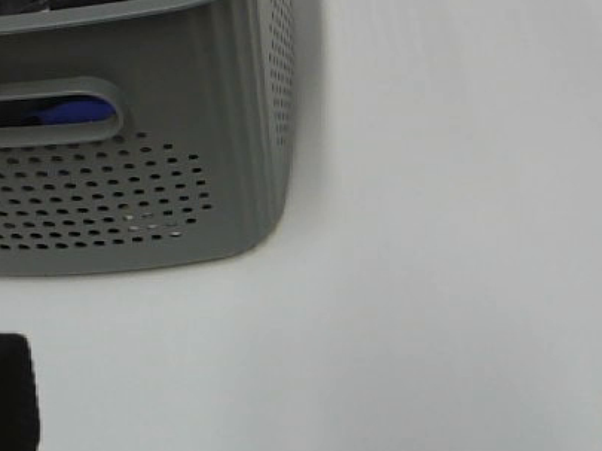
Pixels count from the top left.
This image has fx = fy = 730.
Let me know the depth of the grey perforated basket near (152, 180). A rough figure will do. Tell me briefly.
Looks like 37 centimeters.
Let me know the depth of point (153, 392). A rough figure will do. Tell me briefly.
Looks like 40 centimeters.
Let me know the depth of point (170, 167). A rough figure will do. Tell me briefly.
Looks like 37 centimeters.
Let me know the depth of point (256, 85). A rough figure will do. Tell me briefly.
Looks like 35 centimeters.
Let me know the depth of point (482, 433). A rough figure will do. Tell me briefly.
Looks like 37 centimeters.
